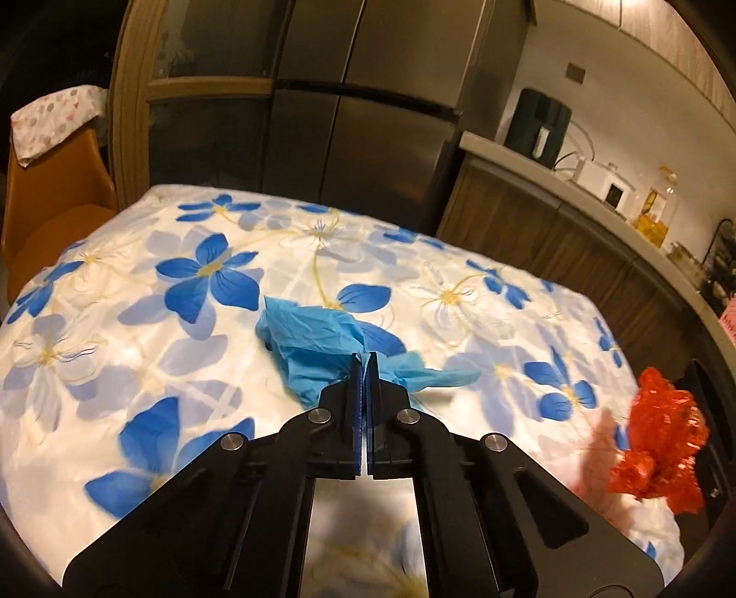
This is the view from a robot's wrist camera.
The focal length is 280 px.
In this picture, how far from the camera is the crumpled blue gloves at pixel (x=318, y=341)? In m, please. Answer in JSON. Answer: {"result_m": 0.143}
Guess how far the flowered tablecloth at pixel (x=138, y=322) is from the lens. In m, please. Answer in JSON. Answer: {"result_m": 0.140}
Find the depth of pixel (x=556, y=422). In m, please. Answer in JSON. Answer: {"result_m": 0.160}
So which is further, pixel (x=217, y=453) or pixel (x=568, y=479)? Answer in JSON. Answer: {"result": "pixel (x=568, y=479)"}
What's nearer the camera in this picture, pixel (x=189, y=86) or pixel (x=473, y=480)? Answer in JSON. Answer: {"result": "pixel (x=473, y=480)"}
